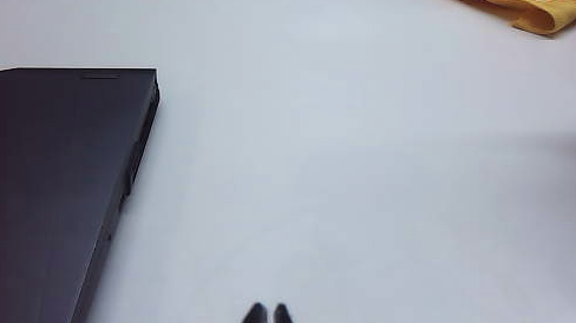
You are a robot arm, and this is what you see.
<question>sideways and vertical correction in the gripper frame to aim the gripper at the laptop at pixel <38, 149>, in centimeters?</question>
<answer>Shift 15.1 cm to the left and 10.2 cm down.</answer>
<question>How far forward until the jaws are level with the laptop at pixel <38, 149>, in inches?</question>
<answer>Around 7.0 in to go.</answer>
